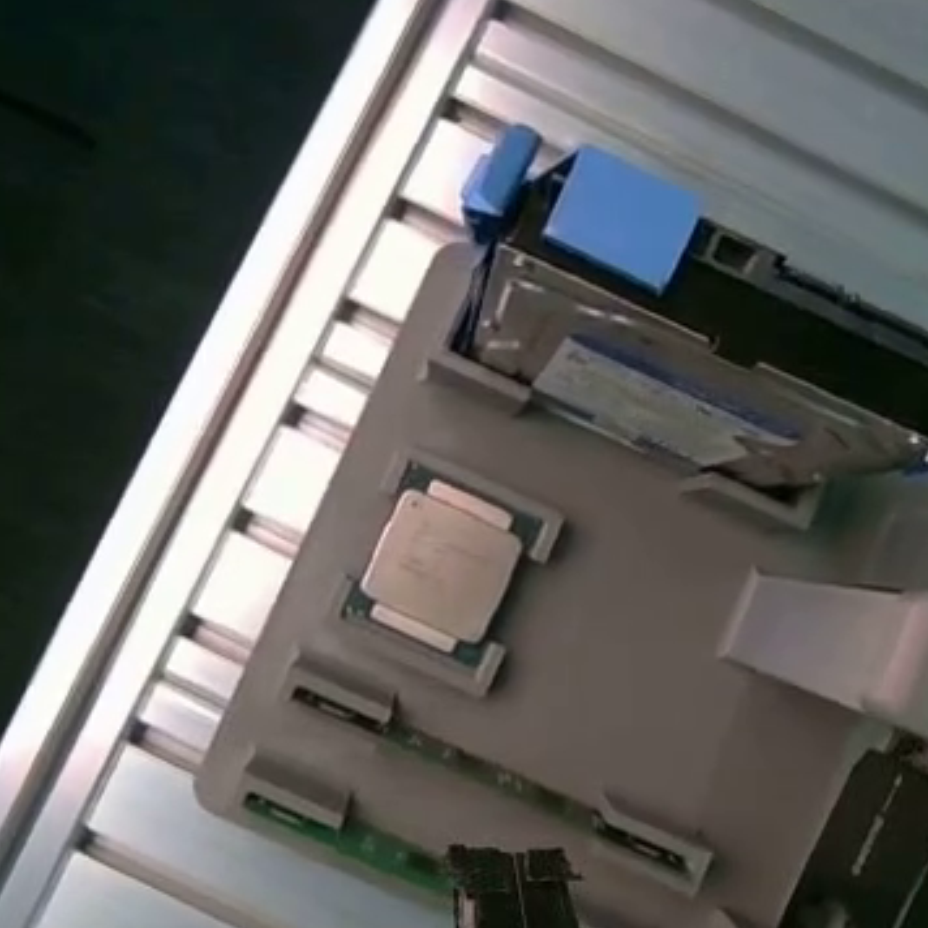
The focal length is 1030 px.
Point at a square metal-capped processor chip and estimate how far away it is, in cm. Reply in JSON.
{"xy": [444, 566], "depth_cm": 32.8}
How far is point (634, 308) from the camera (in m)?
0.199
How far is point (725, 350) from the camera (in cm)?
19.8
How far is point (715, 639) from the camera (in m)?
0.343
